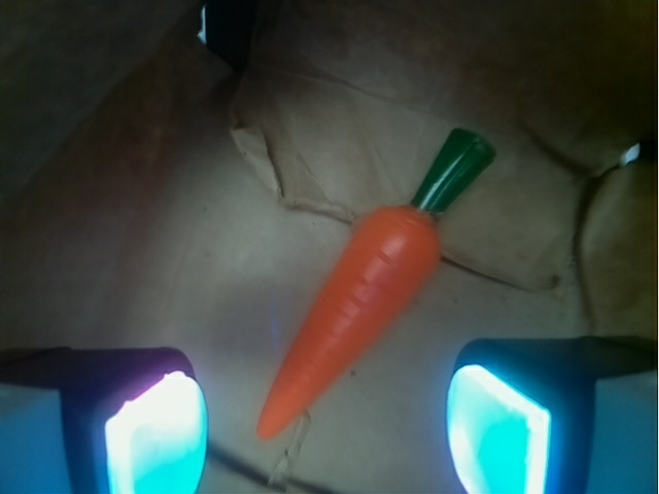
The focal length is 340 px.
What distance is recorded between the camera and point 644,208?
0.107m

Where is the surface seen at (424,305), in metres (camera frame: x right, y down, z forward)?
(0.041, 0.020, 0.124)

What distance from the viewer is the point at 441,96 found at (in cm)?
12.3

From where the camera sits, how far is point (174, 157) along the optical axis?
0.123 m

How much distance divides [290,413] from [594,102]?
0.480 feet

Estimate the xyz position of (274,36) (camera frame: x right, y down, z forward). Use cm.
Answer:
(-1.4, -7.9, 12.0)

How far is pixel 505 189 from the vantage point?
0.127 m

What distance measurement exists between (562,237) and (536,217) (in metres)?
0.013

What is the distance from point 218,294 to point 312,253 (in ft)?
0.122

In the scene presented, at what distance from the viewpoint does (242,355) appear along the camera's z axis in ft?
0.397

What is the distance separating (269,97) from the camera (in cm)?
12.8

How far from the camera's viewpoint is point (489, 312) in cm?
12.4

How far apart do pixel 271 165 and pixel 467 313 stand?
0.091m

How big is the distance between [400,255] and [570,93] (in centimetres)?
8.1

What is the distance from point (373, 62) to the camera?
0.119m

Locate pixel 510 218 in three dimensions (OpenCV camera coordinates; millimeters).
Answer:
(75, -13, 126)

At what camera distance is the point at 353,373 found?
122 mm
